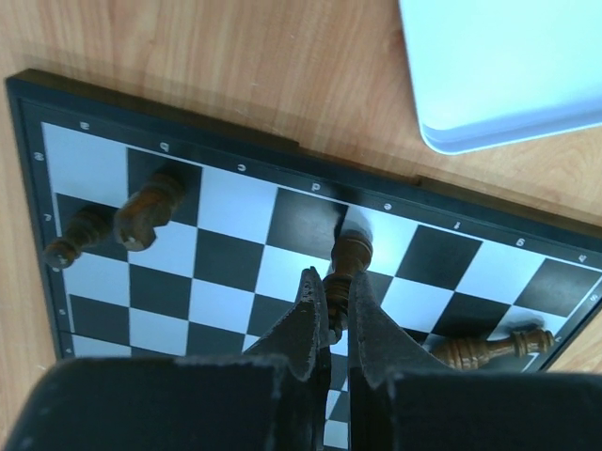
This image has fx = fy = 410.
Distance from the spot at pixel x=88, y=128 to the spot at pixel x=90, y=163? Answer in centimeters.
~1.6 centimeters
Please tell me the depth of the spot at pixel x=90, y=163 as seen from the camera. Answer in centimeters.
~18.0 centimeters
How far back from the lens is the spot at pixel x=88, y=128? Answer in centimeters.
~17.1 centimeters
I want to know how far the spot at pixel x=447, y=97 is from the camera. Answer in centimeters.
~15.8 centimeters
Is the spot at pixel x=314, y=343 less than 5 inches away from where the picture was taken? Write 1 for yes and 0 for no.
1
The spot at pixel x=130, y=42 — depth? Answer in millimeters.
~167 millimeters
